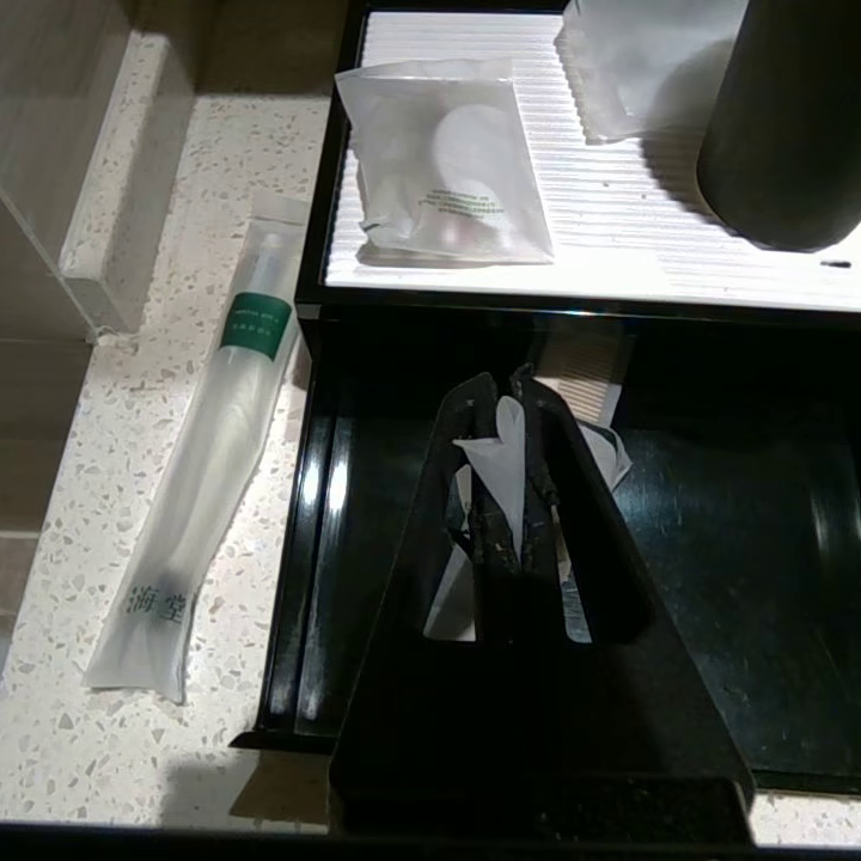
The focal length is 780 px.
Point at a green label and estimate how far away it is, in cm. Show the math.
Pixel: (257, 324)
Endpoints: (226, 316), (283, 330)
Size in pixels = sqrt((283 - 226)^2 + (330 - 316)^2) = 59 px
Real size ≈ 2.4 cm
Distance = focal length * real size / size in pixels = 780 * 2.4 / 59 = 31.7 cm
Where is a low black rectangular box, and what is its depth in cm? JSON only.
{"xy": [746, 574], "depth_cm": 26.9}
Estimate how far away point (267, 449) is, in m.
0.308
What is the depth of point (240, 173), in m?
0.376
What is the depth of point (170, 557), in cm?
26.5
